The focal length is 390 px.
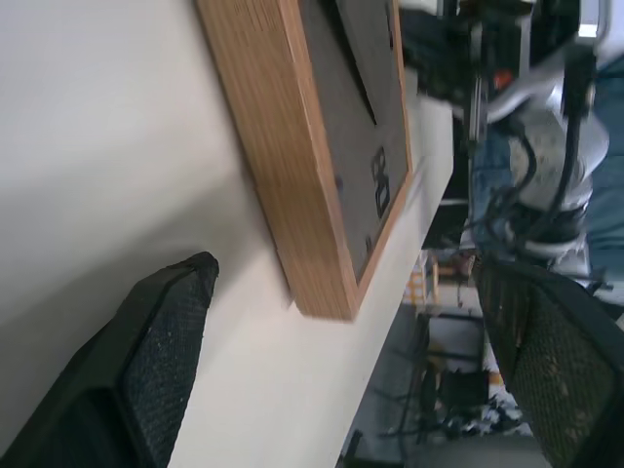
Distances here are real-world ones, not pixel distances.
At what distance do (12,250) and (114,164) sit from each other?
24 millimetres

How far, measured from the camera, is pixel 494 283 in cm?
8.6

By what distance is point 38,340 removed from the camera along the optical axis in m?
0.07

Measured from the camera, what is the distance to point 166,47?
3.41 inches

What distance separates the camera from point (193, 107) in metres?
0.10

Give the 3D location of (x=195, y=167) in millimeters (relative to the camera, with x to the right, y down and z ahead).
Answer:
(-30, -17, 97)

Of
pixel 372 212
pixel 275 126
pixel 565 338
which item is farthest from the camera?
pixel 372 212

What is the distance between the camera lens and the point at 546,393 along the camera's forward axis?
0.226 ft

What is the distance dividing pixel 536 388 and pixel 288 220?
7.3 cm

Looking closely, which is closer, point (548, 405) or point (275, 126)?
point (548, 405)

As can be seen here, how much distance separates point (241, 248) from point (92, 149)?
51 mm

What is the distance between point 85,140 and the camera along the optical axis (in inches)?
2.84

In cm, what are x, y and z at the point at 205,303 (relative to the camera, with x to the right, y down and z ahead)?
(-2.4, 1.6, 8.8)

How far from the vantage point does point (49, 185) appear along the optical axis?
0.221ft

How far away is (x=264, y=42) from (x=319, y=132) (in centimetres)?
2.5

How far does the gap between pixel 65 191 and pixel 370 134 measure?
0.11 meters

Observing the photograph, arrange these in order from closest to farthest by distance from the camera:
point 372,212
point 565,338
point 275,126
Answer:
1. point 565,338
2. point 275,126
3. point 372,212

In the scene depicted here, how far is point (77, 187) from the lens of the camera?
72mm

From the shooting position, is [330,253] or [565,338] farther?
[330,253]

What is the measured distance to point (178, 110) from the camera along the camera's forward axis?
0.300 feet

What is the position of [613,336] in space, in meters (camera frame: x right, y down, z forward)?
(0.048, 0.016, 0.060)

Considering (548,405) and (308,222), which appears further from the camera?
(308,222)
